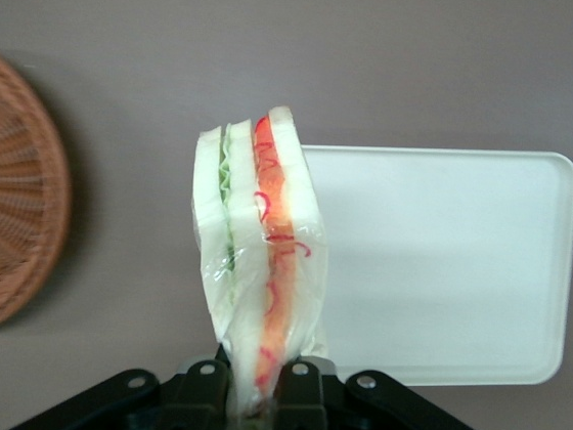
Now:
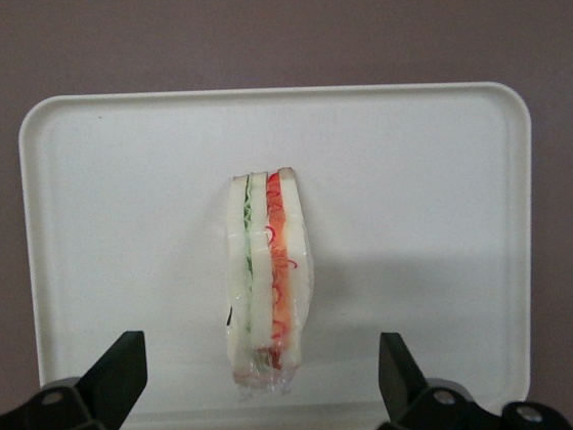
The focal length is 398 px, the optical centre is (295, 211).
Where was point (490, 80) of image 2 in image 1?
[553, 151]
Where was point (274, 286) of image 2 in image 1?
moved
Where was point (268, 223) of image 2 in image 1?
moved
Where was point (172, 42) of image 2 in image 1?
[340, 109]
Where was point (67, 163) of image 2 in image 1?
hidden
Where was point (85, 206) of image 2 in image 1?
hidden
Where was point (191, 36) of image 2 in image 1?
[354, 106]
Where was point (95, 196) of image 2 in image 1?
hidden
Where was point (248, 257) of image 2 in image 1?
moved
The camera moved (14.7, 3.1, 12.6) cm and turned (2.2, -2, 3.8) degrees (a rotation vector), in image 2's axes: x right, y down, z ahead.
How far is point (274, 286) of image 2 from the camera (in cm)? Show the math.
Same point in image 1: it moved, so can't triangulate
Depth ≈ 22.7 cm
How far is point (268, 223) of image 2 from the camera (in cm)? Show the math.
Same point in image 1: it moved, so can't triangulate
Depth ≈ 25.4 cm
